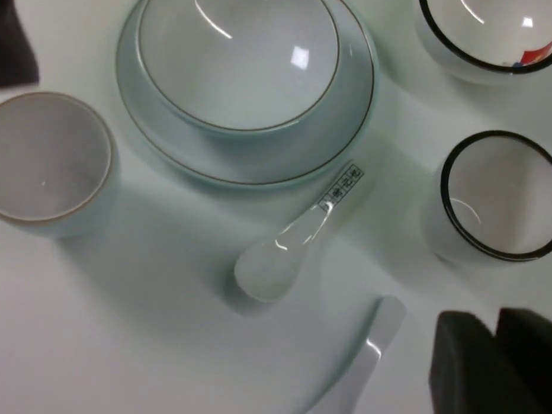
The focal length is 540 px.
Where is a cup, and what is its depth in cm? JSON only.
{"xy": [42, 160], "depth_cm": 33.8}
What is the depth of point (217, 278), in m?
0.35
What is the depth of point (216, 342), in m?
0.34
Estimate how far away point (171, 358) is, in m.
0.33
